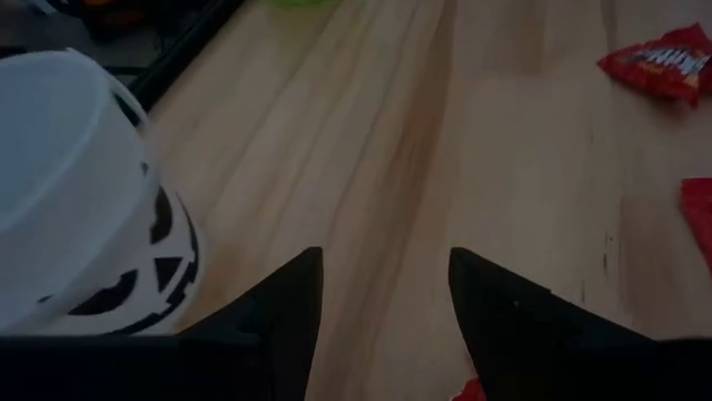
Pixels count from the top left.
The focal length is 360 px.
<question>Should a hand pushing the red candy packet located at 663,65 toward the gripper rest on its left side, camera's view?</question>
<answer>no</answer>
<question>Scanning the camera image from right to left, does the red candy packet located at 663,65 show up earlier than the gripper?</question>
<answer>yes</answer>
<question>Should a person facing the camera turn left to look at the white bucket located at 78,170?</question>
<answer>no</answer>
